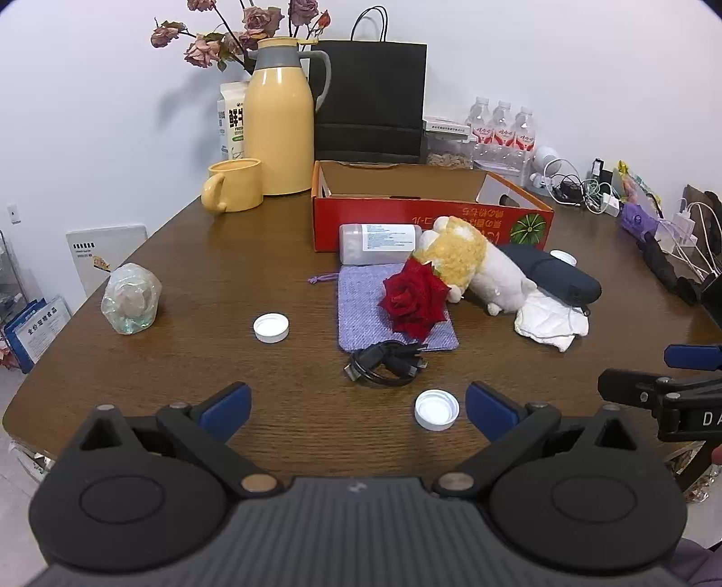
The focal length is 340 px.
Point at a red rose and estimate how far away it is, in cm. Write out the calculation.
Location: (414, 298)
Endpoints: (393, 275), (435, 323)
Apparent span = √((435 - 393)² + (323 - 275)²) = 64 px
True span ≈ 4.8 cm
Depth = focal length · true span / apparent span = 340 · 4.8 / 64 = 25.5 cm
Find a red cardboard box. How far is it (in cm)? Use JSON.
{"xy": [377, 202], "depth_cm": 37.3}
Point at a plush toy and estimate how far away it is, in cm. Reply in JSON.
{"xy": [465, 259], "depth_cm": 26.8}
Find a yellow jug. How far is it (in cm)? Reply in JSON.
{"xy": [279, 111], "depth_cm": 51.5}
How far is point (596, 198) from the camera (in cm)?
73.1
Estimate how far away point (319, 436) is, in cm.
20.1
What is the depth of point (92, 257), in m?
0.95
